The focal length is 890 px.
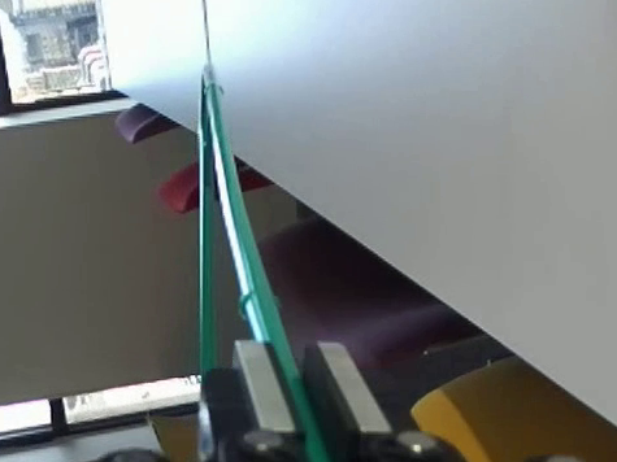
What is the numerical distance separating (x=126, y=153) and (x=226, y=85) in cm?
197.2

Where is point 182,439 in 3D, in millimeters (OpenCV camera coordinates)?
(-410, 685, 2872)

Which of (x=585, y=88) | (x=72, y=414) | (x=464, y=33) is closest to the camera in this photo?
(x=585, y=88)

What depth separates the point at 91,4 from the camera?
3453mm

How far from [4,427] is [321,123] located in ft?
10.36

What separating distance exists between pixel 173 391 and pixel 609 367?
352.5 centimetres

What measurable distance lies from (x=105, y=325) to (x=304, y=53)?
8.524 feet

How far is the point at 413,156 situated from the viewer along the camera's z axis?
2.847ft

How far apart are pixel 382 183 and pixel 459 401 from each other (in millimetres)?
230

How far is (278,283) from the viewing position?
4.343 feet

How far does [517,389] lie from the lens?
90.3 cm

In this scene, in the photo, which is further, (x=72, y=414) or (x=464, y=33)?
(x=72, y=414)

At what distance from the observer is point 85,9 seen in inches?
135.83

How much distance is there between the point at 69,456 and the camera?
3.70m

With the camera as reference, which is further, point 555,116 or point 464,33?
point 464,33

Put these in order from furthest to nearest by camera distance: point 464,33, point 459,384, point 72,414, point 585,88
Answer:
point 72,414, point 459,384, point 464,33, point 585,88

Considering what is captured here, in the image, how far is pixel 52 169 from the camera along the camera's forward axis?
3.29 m

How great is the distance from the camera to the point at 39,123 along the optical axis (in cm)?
324.4

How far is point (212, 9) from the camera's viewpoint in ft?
4.93

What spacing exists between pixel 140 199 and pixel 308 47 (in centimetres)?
242.7

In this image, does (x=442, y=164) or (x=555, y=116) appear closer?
(x=555, y=116)

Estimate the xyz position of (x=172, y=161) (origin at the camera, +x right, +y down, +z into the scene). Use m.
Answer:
(-0.528, -0.271, 3.434)

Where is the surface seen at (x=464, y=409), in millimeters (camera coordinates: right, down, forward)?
(143, 171, 884)
